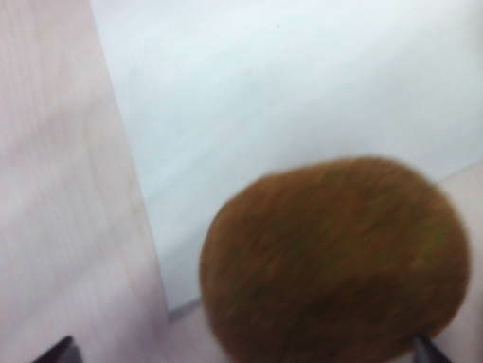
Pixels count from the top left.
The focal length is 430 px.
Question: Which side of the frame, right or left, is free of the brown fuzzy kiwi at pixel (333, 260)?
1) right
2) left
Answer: 2)

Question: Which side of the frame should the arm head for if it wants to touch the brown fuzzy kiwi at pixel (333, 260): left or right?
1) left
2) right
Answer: 2)

